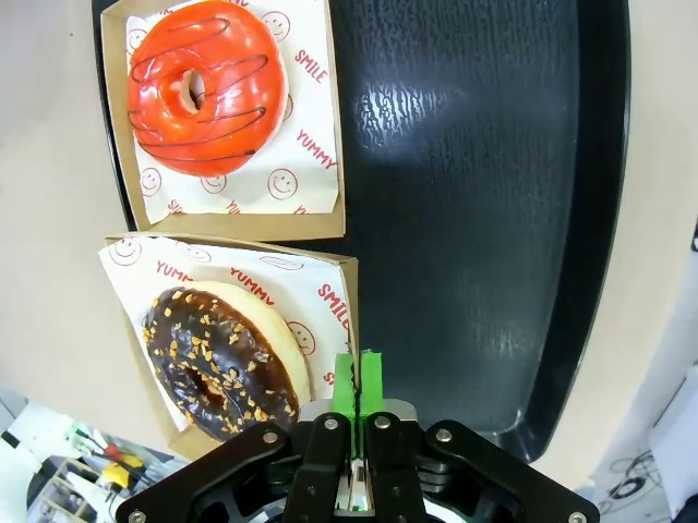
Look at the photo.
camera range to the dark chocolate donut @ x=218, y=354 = 14.7 centimetres
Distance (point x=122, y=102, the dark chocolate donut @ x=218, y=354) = 15.6 centimetres
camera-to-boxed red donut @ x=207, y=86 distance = 16.4 centimetres
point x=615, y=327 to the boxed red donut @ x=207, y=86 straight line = 29.0 centimetres
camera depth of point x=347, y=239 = 23.2 centimetres
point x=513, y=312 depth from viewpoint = 23.6 centimetres
